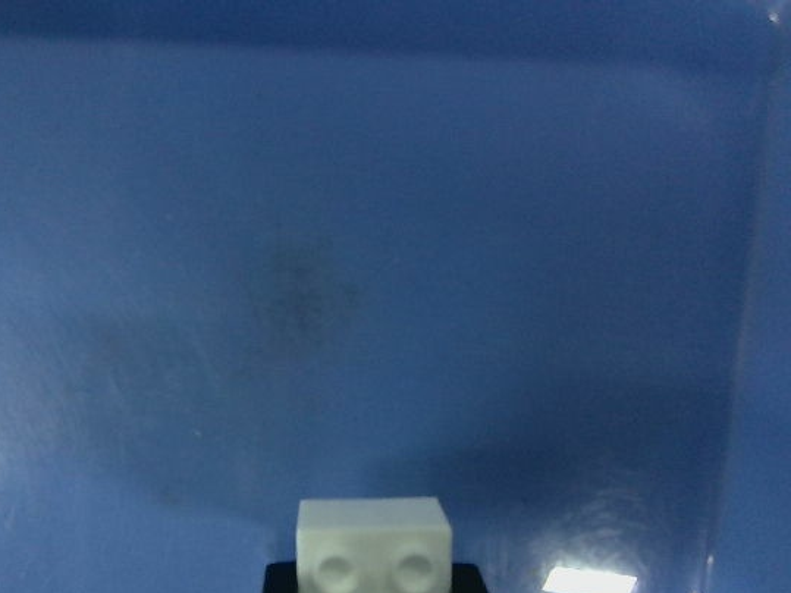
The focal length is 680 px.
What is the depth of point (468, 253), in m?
0.165
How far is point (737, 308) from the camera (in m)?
0.162
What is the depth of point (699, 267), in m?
0.162
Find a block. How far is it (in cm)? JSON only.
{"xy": [372, 557], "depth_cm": 14.5}
